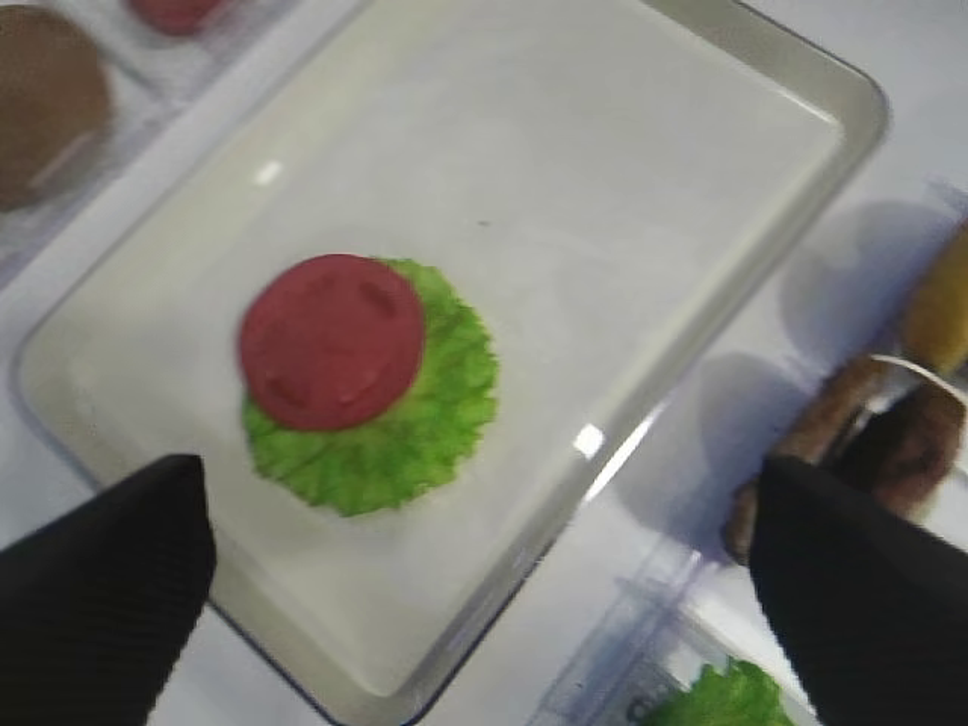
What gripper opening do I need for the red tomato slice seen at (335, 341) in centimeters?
8.1

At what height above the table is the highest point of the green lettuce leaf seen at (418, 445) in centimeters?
2.6

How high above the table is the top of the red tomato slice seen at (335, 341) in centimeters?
3.3

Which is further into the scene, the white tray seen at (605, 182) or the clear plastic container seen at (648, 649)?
white tray

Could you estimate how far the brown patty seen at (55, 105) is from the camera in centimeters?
36.3

